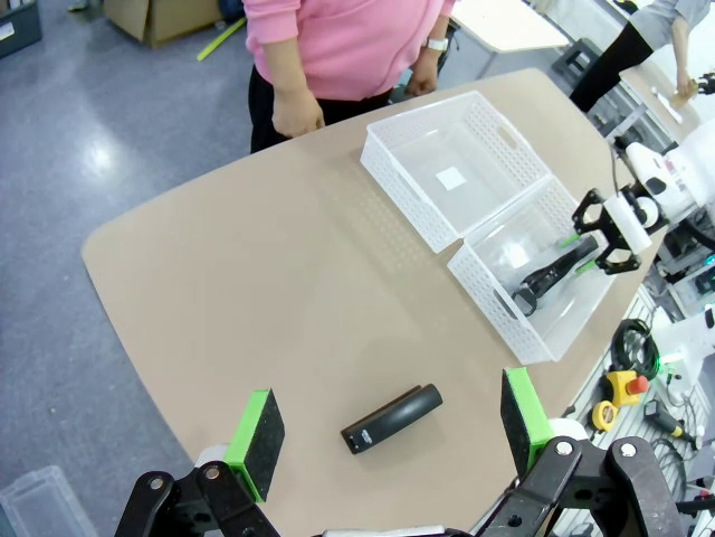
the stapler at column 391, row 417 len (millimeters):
123
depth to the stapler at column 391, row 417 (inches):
17
